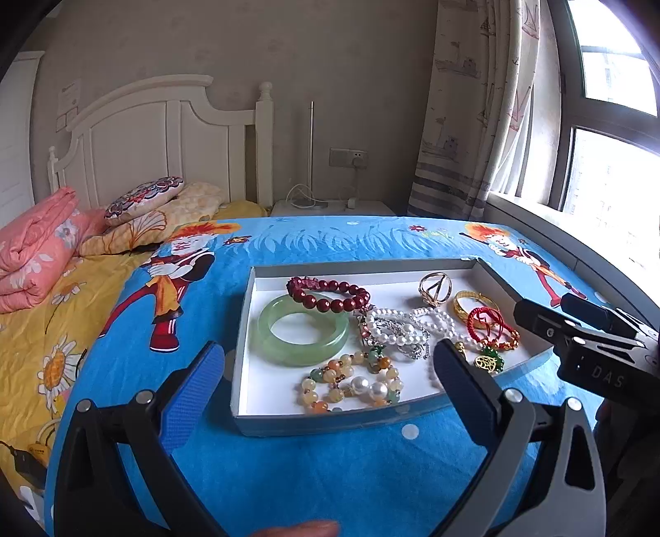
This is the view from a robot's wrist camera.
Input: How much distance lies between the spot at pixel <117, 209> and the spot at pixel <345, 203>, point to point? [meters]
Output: 0.971 m
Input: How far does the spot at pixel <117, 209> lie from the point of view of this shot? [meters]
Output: 0.686 m
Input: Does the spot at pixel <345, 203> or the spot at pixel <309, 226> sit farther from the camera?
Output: The spot at pixel <345, 203>
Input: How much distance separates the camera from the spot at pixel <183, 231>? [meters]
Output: 0.417 m
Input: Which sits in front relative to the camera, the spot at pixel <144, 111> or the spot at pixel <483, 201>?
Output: The spot at pixel <483, 201>
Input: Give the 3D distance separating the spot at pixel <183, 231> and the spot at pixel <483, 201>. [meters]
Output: 0.803 m
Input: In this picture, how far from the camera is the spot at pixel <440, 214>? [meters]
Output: 0.884 m
